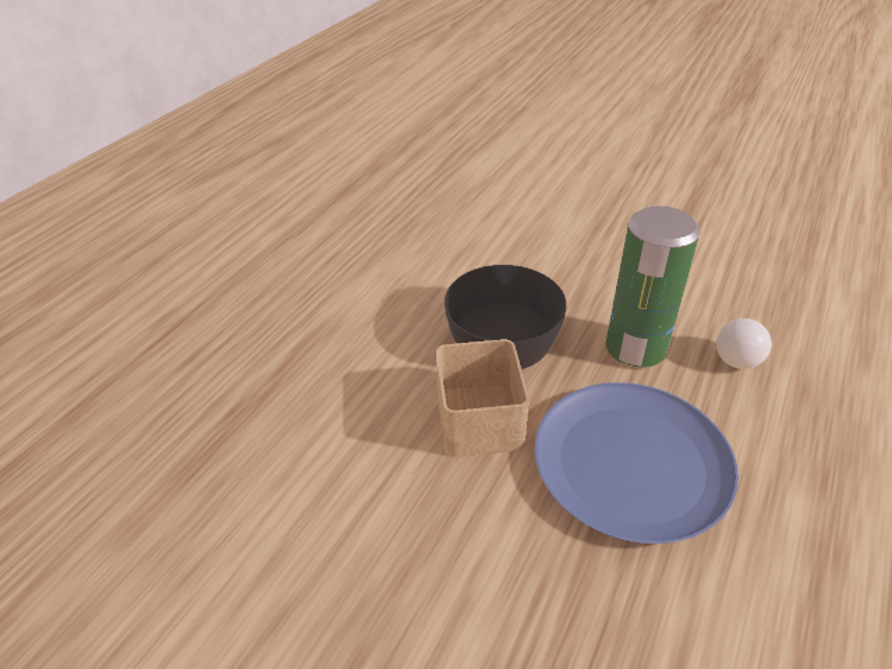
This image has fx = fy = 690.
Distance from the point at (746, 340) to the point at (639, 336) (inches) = 3.4
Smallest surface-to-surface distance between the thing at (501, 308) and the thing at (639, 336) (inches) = 1.5
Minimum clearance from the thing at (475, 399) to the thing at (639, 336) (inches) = 3.8
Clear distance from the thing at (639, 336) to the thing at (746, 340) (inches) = 1.5
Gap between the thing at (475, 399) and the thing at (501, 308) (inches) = 0.2
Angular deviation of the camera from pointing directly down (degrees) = 48
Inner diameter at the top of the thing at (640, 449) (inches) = 5.6
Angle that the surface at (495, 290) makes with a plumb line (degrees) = 15
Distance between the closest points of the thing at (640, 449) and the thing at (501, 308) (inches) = 1.8
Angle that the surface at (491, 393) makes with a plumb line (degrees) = 90
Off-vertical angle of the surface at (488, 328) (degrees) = 90
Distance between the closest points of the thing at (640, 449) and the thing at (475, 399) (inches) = 0.3
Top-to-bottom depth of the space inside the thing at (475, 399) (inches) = 2.0
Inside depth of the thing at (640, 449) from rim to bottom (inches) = 0.4
